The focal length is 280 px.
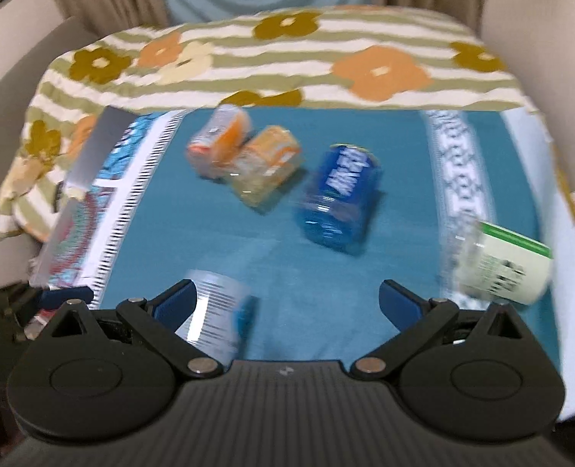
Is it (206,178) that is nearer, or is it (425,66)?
(206,178)

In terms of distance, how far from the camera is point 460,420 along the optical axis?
0.120 ft

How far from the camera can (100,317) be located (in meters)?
0.078

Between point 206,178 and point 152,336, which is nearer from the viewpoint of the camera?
point 152,336

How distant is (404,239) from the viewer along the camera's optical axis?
0.280m

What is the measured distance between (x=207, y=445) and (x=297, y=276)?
0.817 feet

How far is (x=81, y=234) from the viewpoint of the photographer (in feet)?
1.182

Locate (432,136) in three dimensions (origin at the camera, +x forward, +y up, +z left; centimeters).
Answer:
(33.2, 12.7, -19.5)

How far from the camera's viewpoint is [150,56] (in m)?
0.988

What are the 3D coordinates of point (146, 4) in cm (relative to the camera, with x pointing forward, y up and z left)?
(104.4, 124.8, 78.3)

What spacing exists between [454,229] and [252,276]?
22.3cm

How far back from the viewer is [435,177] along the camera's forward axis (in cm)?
30.4

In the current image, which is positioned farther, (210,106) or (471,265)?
(210,106)

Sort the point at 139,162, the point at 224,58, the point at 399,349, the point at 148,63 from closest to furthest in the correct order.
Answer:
the point at 399,349, the point at 139,162, the point at 224,58, the point at 148,63

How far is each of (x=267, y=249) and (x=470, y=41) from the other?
110.0 centimetres

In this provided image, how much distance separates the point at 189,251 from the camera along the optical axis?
1.042 ft

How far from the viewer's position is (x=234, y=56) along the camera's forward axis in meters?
0.835

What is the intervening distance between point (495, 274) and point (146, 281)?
0.365 meters

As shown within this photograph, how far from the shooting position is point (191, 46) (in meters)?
0.923

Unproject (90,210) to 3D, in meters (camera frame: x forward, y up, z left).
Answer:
(0.380, 0.031, 0.318)

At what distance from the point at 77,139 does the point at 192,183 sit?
81.8 cm

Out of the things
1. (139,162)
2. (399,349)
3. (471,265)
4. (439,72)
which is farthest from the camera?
(439,72)

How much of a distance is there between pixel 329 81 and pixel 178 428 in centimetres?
81.1
